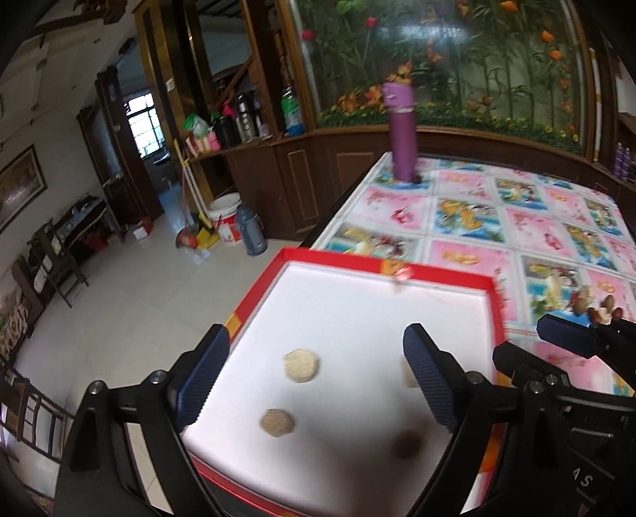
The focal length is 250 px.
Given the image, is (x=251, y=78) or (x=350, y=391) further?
(x=251, y=78)

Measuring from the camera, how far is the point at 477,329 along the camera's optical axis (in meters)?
0.205

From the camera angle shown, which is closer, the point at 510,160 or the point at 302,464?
the point at 302,464

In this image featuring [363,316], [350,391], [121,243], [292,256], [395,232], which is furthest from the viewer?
[121,243]

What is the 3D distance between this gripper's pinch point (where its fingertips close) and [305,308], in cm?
13.4

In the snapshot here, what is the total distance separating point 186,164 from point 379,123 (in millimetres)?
1464

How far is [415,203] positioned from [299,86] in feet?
3.914

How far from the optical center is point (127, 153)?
7.590ft

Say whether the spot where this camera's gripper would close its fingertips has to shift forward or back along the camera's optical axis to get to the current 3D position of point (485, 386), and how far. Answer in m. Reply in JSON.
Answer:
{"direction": "back", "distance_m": 0.071}

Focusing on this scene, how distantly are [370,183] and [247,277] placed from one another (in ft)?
3.978

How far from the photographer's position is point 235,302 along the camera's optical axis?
1.385 meters

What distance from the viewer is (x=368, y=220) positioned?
0.394 meters

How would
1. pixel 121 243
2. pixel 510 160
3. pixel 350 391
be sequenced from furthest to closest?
1. pixel 121 243
2. pixel 510 160
3. pixel 350 391

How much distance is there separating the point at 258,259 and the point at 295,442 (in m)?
1.565

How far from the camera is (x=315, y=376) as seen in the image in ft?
0.656

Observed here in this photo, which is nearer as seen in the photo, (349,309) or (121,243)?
(349,309)

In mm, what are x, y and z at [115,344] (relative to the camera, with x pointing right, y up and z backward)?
(-1401, -578, -1217)

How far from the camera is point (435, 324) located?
22.1 cm

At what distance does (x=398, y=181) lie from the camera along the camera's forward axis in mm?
507

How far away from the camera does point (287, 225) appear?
5.476 feet

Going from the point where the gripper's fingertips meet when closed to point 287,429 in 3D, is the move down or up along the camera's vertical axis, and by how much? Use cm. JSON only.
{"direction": "down", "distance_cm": 9.7}

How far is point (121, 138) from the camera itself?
7.081 ft

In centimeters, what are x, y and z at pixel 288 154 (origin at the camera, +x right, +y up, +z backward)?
(-16.2, 64.7, -136.5)

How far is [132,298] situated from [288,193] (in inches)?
60.01

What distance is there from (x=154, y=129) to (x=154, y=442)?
5.700 m

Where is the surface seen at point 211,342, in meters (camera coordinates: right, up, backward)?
(-0.043, -0.033, -0.090)

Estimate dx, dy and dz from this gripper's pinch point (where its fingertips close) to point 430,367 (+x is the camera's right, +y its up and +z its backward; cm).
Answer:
(4.4, -0.6, 5.0)
